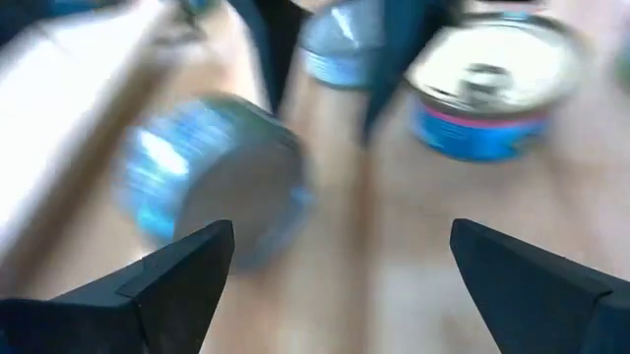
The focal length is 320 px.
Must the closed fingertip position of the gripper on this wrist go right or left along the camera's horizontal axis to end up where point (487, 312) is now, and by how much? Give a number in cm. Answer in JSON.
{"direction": "right", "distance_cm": 3.7}

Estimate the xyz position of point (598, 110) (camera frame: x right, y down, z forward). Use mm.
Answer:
(161, -40, 181)

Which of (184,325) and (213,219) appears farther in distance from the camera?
(213,219)

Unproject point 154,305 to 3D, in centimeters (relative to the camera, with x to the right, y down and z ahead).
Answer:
(-3.3, 2.5, 6.3)

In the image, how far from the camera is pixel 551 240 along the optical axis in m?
0.147

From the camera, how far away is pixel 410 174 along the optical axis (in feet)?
0.617

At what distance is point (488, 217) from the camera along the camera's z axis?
161 mm

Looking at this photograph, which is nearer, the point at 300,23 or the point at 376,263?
the point at 376,263

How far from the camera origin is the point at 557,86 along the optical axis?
14.7 cm

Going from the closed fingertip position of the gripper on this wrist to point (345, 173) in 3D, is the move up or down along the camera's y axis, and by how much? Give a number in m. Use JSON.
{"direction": "up", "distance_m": 0.023}

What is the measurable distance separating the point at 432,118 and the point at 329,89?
10.5 cm

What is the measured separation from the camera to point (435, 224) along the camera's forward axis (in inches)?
6.53

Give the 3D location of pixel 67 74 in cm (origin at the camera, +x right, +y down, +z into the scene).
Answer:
(-23.1, -9.8, 29.1)

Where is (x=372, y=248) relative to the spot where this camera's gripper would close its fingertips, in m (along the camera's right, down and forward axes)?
(0.019, 0.017, 0.058)

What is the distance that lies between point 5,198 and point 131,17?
9.07 inches

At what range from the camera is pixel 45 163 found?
21.3 cm

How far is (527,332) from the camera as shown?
74 millimetres

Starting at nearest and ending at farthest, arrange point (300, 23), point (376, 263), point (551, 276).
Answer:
point (551, 276) < point (376, 263) < point (300, 23)

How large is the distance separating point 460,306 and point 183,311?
0.389ft

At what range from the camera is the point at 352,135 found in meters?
0.218

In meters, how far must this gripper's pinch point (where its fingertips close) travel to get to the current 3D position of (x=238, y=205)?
0.053

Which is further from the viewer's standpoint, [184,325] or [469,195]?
[469,195]

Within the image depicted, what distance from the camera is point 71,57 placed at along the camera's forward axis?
31.4 cm

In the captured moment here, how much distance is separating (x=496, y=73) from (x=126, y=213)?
251 mm

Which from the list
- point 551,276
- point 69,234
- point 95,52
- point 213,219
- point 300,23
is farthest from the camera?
point 95,52

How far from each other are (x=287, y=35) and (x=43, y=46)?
1.108 feet

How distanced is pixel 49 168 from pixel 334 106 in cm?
19.8
